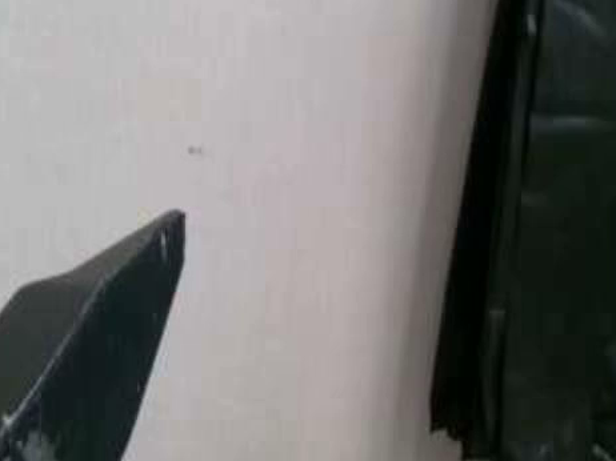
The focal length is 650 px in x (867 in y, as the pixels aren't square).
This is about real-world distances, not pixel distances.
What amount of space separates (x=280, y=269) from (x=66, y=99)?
0.446 ft

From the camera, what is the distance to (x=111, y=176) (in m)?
0.380

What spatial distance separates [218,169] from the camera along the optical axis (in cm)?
37.9

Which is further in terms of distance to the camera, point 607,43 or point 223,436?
point 223,436

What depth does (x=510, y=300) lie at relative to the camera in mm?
332

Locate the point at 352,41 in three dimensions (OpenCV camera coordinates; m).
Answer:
(0.026, -0.080, 0.367)

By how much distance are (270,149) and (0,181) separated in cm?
14.7

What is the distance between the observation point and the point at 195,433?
0.405m

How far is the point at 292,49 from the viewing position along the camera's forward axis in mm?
368

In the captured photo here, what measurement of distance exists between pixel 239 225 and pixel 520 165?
0.161 metres

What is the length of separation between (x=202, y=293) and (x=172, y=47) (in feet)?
0.347

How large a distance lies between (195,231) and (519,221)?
182 mm

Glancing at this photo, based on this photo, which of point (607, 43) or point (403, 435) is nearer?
point (607, 43)

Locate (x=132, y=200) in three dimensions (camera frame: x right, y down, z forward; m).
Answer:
(-0.097, -0.013, 0.382)

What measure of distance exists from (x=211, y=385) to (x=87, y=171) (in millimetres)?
116

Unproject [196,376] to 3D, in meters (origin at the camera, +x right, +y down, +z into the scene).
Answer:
(-0.064, 0.065, 0.400)

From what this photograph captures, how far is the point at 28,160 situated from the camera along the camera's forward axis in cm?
37.9

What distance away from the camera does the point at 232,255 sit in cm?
38.7

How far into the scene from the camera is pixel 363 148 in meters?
0.377

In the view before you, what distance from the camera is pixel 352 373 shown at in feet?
1.311
